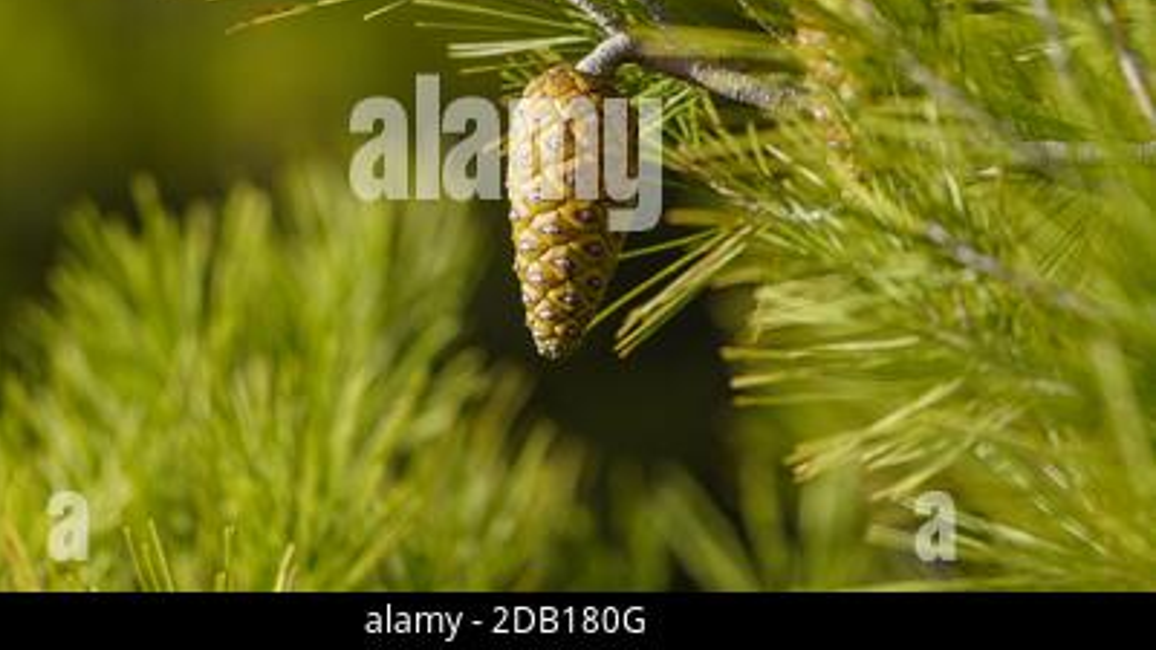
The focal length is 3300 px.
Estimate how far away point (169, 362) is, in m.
1.308
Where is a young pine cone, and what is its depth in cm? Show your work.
Pixel: (562, 203)
Edges: (559, 356), (564, 67)
Size in pixels = √((564 - 559)² + (356 - 67)²) = 289 px
Real size ≈ 7.8 cm
Distance = focal length × real size / size in pixels = 3300 × 7.8 / 289 = 89.1 cm
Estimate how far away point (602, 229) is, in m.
0.895
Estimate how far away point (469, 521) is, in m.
1.301
